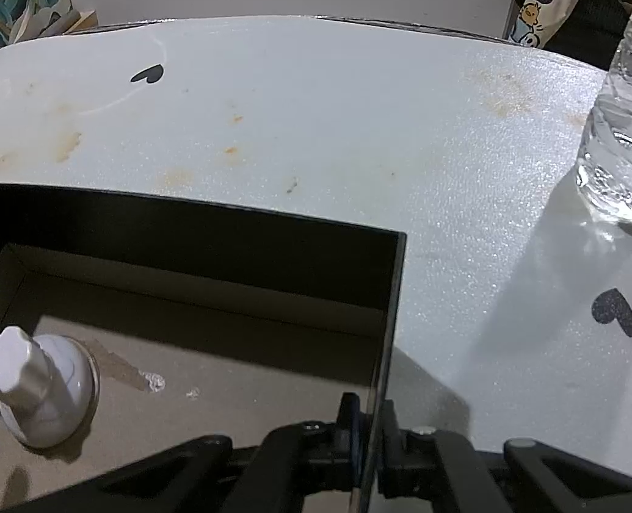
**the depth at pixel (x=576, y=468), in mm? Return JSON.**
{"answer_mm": 73}

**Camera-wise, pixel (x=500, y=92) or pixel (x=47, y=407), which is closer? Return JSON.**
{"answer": "pixel (x=47, y=407)"}

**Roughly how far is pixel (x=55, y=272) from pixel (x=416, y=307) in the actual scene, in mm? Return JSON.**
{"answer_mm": 173}

